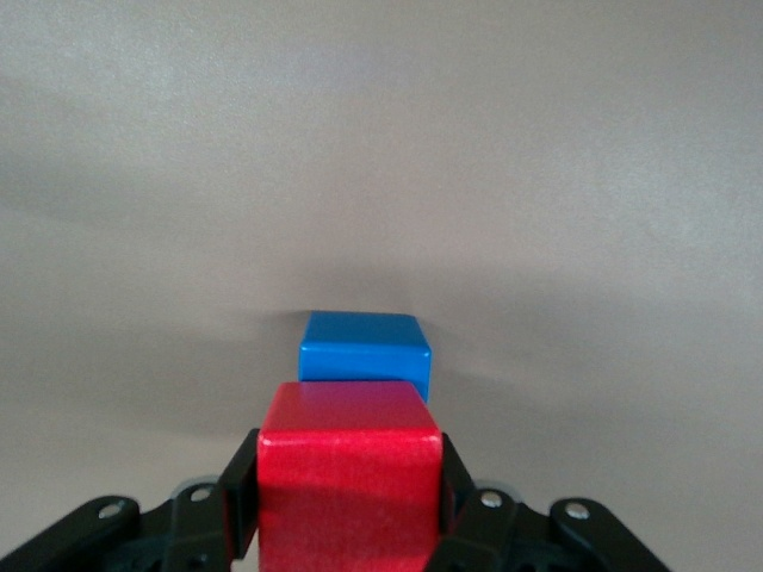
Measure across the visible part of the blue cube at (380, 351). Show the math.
Real size ≈ 5.0 cm
Endpoints: (301, 339), (432, 360)
Size in pixels = √((432 - 301)² + (360 - 339)²) = 133 px
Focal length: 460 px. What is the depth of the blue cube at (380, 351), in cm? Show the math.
Depth = focal length · real size / size in pixels = 460 · 5.0 / 133 = 17.3 cm
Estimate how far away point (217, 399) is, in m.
0.220
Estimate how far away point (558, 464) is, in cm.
24.1
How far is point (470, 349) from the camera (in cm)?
22.4
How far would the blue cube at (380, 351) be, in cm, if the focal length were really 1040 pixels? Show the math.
Depth = focal length · real size / size in pixels = 1040 · 5.0 / 133 = 39.1 cm
